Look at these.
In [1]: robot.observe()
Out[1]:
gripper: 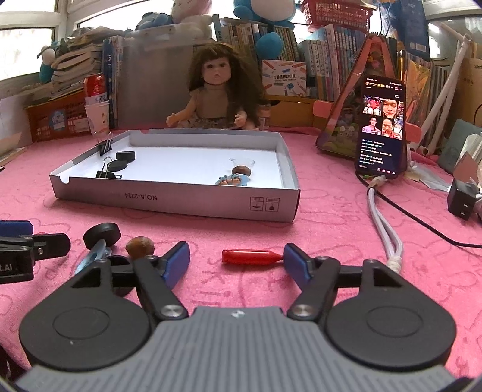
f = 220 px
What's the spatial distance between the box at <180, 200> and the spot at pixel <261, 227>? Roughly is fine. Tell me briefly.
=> That's roughly 8 centimetres.
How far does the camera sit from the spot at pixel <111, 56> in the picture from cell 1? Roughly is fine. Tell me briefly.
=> 49 centimetres from the camera.
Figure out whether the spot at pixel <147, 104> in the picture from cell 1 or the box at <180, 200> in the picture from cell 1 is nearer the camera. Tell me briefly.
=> It looks like the box at <180, 200> in the picture from cell 1 is nearer.
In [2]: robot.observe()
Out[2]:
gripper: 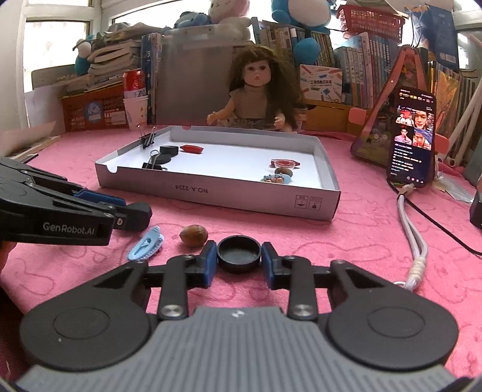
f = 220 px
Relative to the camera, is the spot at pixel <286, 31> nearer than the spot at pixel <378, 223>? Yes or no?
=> No
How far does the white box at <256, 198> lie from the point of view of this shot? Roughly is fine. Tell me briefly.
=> 22 centimetres.
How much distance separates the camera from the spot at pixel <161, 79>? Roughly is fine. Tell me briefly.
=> Close to 59 centimetres.
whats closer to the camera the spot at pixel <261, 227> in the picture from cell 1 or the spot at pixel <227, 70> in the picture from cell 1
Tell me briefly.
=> Looks like the spot at pixel <261, 227> in the picture from cell 1.
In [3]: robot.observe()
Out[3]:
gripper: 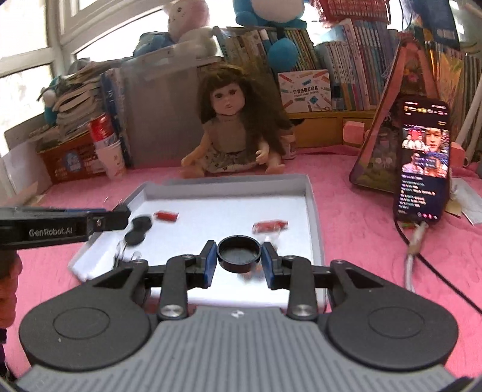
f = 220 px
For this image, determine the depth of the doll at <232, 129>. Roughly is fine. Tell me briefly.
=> Looks like 44 centimetres.
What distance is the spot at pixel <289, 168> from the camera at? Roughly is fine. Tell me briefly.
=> I'd estimate 45 centimetres.
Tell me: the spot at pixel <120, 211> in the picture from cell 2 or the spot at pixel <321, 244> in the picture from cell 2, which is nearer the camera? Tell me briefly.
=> The nearer one is the spot at pixel <120, 211> in the picture from cell 2.
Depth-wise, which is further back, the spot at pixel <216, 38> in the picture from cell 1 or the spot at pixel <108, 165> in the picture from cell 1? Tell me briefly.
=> The farther one is the spot at pixel <216, 38> in the picture from cell 1.
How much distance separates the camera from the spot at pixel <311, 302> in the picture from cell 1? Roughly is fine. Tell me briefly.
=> It's about 6 centimetres away.
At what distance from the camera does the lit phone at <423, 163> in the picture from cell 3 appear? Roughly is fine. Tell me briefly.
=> That's 22 centimetres.
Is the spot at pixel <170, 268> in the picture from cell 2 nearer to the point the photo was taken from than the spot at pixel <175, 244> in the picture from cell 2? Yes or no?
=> Yes
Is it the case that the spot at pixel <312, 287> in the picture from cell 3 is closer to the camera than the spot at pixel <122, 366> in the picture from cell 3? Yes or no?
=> No
